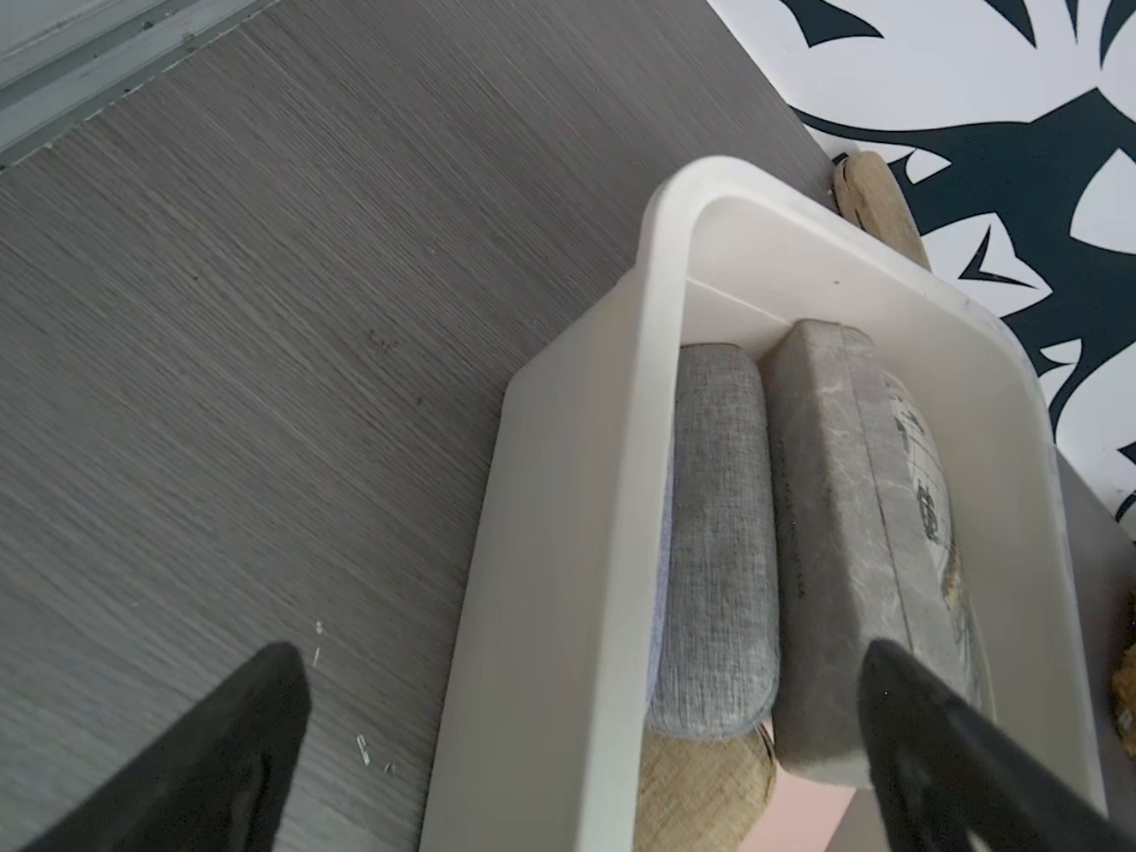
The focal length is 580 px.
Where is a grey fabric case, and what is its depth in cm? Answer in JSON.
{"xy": [720, 634], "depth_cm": 19.6}
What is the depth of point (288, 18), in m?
0.313
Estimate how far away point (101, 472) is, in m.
0.227
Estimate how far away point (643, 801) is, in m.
0.209
